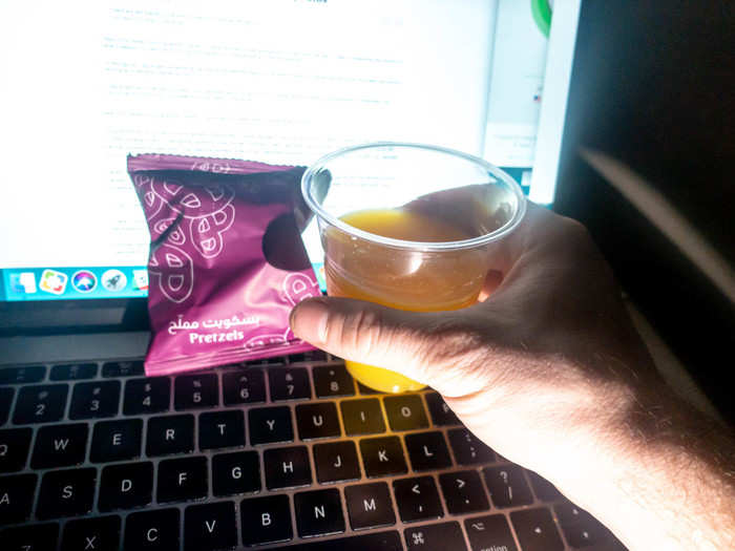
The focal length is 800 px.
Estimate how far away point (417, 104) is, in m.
0.29
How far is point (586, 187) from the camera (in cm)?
33.7
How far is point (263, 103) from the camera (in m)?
0.28
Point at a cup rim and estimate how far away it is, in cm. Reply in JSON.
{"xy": [406, 242], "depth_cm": 21.6}
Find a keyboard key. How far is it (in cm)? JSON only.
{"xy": [66, 493], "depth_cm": 23.6}
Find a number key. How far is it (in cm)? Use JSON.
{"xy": [40, 403], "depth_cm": 25.8}
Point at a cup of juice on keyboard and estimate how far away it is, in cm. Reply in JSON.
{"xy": [408, 230], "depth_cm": 26.7}
